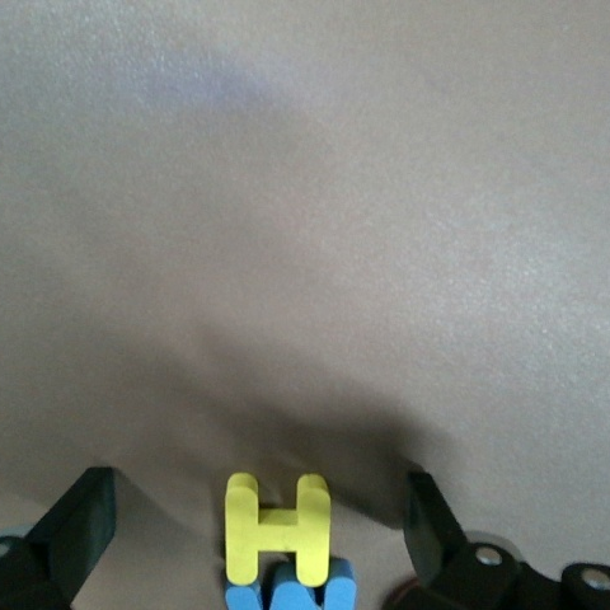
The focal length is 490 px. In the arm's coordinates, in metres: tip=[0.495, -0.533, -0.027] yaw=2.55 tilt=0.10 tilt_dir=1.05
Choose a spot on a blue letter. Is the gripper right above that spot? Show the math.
Blue letter: pixel (286, 592)
Where the gripper would land: (261, 496)
Offset right in the picture ≈ 0.009 m
Offset up in the picture ≈ -0.015 m
Picture right, in the arm's axes = (cos(yaw), sin(yaw)) = (cos(2.55), sin(2.55)) = (-0.830, 0.558)
Picture up, in the arm's axes = (-sin(yaw), cos(yaw)) = (-0.558, -0.830)
Move = offset right × picture right + offset up × picture up = 0.009 × (-0.830, 0.558) + (-0.015) × (-0.558, -0.830) = (0.001, 0.017) m
Goal = tip + move = (0.495, -0.533) + (0.001, 0.017) = (0.496, -0.516) m
Length of the move = √(0.001² + 0.017²) = 0.017 m
Lined up (within 0.02 m)? 0.017 < 0.02, so yes
